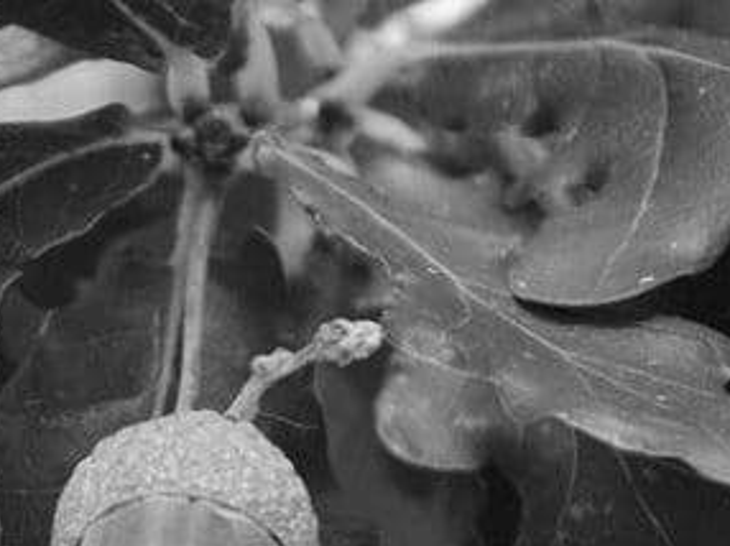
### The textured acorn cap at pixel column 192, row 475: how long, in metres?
0.017 m

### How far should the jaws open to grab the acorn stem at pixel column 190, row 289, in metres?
0.003 m

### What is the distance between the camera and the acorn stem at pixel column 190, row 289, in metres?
0.278 m

